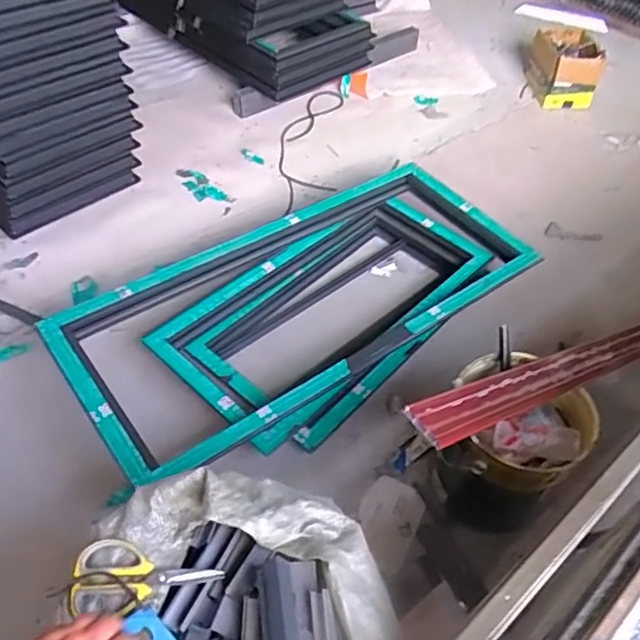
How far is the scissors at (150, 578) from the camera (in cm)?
69.8
